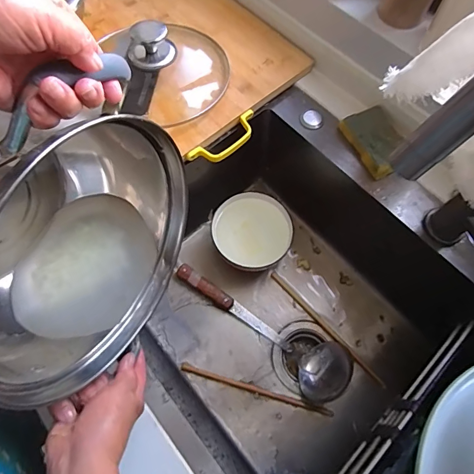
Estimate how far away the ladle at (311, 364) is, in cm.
63.9
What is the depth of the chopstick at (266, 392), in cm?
61.3
